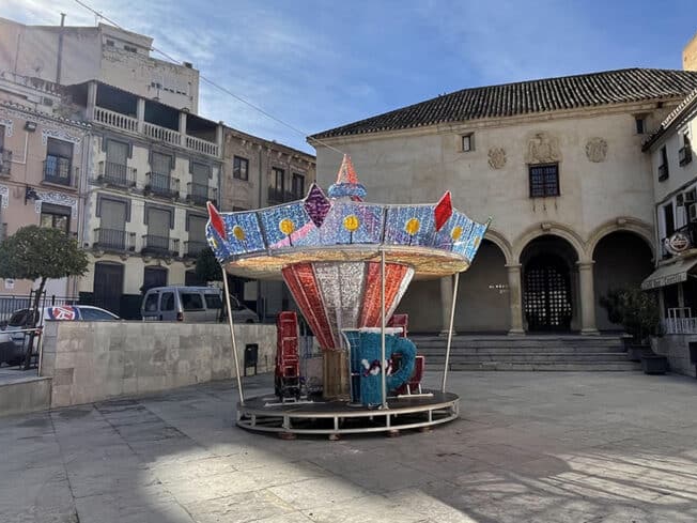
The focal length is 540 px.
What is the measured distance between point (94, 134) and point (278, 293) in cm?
1227

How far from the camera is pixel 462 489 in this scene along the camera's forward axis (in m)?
4.60

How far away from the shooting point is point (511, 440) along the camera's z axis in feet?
21.2

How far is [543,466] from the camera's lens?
17.2ft

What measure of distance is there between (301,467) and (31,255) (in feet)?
44.4

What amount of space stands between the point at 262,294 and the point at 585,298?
1786 cm

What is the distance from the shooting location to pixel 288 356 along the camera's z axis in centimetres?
806

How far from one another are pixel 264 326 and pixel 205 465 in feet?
36.9

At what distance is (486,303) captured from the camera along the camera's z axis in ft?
73.4

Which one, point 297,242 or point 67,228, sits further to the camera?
point 67,228

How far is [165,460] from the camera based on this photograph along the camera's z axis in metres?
5.98

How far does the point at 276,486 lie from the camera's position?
16.0ft

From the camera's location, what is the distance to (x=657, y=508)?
13.0 ft

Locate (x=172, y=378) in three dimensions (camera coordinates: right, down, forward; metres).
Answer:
(-4.13, 2.75, 12.83)

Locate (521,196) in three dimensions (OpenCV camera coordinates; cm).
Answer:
(663, -250, 2023)

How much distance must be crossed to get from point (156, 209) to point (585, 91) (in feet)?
67.6

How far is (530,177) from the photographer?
20333mm

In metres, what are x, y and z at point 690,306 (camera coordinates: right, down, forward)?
(11.43, 1.50, 17.39)

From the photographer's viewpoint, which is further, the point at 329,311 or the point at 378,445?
the point at 329,311

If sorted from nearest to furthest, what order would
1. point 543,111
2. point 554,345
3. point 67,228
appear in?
point 554,345 < point 543,111 < point 67,228

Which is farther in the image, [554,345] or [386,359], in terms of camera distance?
[554,345]

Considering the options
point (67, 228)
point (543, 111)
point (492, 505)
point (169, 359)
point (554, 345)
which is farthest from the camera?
point (67, 228)

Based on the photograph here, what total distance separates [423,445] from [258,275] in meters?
4.58
